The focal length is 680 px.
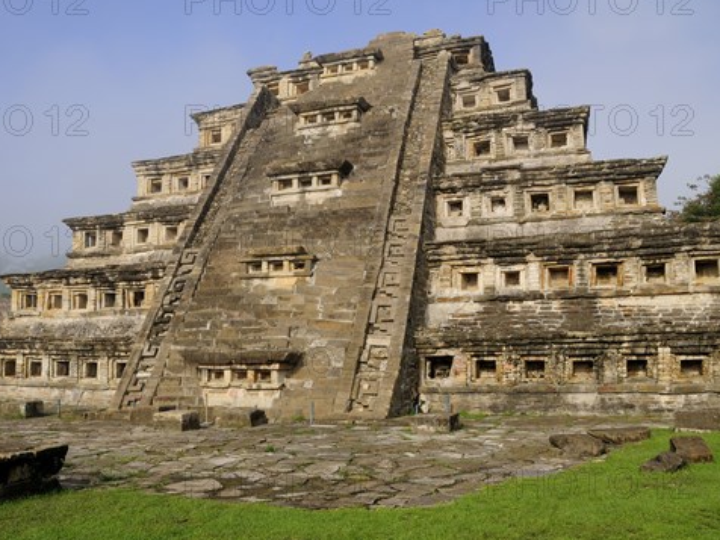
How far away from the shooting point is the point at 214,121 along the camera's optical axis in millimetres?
28056

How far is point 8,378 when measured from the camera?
2066 cm

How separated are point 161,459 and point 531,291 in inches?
422

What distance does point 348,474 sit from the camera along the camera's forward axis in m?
8.34

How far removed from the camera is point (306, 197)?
65.9 feet

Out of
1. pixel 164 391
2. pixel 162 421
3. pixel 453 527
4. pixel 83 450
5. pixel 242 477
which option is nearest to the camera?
pixel 453 527

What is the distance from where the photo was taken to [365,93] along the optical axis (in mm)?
25094

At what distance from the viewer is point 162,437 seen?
11697 millimetres

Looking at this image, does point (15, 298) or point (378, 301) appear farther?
point (15, 298)

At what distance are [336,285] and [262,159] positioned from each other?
24.7 ft

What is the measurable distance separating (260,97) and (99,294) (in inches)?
393

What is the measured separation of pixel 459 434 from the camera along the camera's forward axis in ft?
38.9

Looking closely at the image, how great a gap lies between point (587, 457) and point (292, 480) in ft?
13.5

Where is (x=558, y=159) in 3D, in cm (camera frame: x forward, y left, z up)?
(2085, -601, 334)

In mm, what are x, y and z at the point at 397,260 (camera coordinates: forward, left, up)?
(16995, -918, 227)

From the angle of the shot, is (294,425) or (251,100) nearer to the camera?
(294,425)

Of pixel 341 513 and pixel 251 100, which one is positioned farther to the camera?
pixel 251 100

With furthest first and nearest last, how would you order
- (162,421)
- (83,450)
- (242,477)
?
(162,421)
(83,450)
(242,477)

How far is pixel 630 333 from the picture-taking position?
1503 centimetres

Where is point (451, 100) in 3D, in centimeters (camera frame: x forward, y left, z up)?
(2485, -331, 615)

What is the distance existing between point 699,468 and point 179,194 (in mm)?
21261

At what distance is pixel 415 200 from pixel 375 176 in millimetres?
1826

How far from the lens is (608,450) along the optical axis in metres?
9.96
